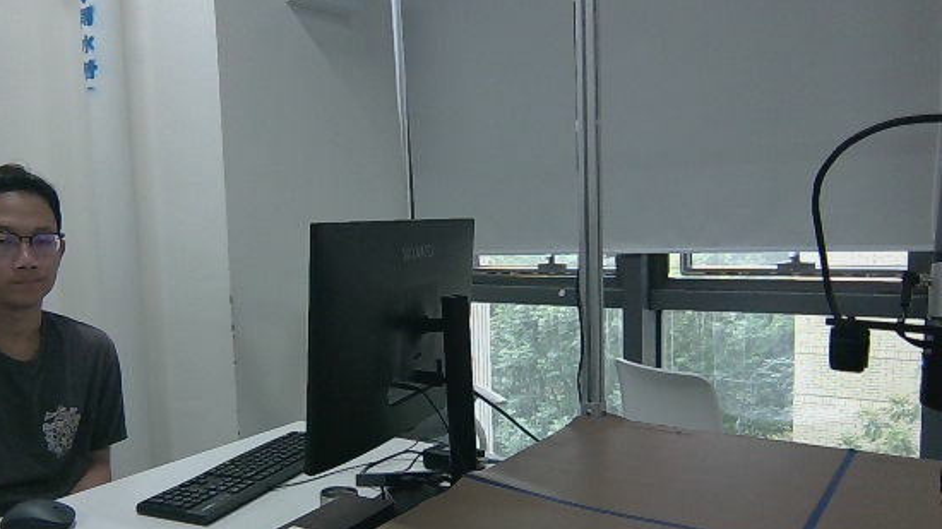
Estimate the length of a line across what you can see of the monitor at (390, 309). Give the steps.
Real size: about 31.3 cm
Endpoints: (390, 221), (390, 437)
Size in pixels = 437 - 221 = 216 px
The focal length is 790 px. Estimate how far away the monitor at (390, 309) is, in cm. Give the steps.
Distance = focal length * real size / size in pixels = 790 * 31.3 / 216 = 114.5 cm
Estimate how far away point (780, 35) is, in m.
2.195
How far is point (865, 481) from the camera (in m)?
0.984
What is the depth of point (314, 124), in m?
2.454
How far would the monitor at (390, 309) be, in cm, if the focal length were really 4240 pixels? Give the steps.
Distance = focal length * real size / size in pixels = 4240 * 31.3 / 216 = 614.4 cm
